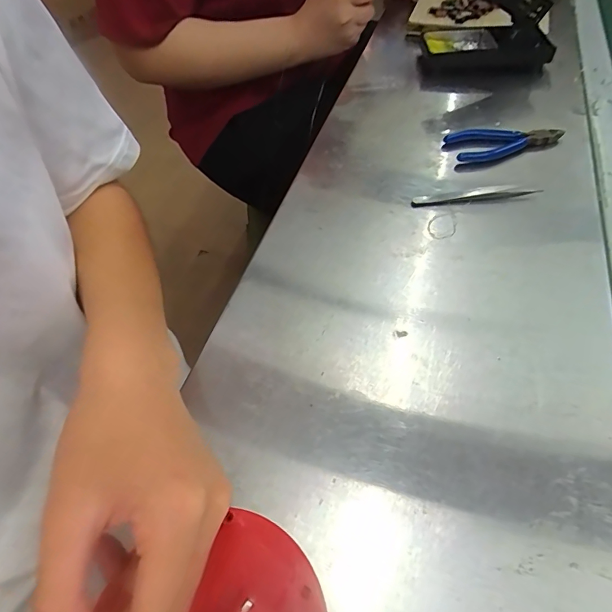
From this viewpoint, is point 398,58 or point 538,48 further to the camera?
point 398,58

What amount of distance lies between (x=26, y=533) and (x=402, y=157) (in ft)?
1.54

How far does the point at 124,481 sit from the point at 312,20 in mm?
642

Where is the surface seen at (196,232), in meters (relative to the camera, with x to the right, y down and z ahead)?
(-0.343, -0.230, 1.347)

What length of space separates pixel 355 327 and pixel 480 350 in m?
0.10

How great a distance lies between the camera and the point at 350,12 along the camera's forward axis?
1.936 feet

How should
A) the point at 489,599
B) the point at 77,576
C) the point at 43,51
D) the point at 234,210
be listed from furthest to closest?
the point at 234,210 → the point at 489,599 → the point at 43,51 → the point at 77,576

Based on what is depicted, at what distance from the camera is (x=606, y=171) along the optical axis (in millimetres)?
437

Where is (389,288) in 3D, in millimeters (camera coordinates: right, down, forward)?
(70, -15, 361)

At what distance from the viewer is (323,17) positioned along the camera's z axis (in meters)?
0.59

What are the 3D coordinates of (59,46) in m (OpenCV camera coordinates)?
(-0.156, -0.164, 0.271)

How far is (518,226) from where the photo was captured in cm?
40.4

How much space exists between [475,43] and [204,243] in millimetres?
957

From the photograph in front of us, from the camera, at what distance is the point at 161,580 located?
169 millimetres

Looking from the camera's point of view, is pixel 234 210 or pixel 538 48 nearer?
pixel 538 48

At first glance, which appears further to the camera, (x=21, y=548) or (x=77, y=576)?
(x=21, y=548)

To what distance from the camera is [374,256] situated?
387 millimetres

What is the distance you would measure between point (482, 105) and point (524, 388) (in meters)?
0.38

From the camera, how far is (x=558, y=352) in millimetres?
313

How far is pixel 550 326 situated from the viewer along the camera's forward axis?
0.33m

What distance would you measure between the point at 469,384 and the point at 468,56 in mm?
488

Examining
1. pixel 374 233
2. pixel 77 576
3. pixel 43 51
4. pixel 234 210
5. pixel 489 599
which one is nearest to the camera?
pixel 77 576

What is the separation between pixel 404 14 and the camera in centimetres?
67.0
